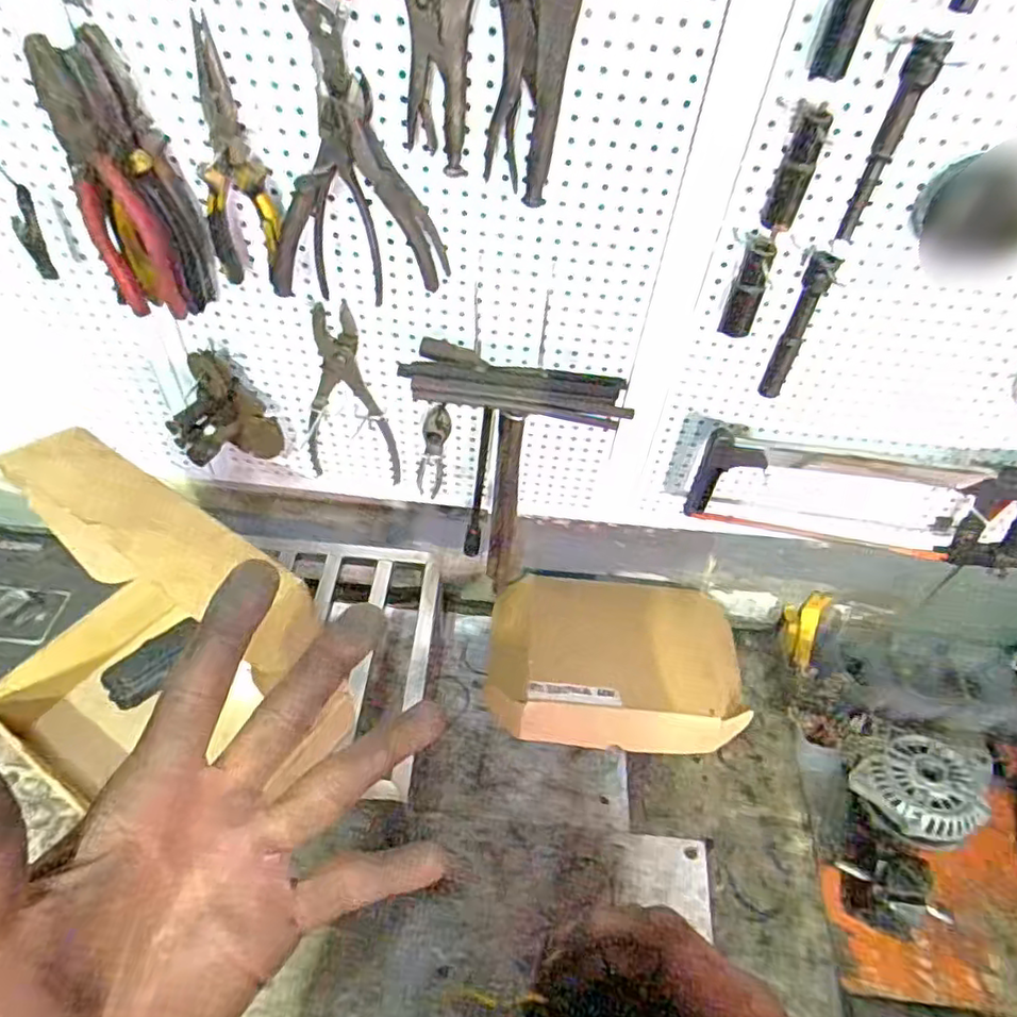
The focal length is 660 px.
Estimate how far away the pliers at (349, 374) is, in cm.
71.2
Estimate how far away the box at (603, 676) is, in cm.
94.8
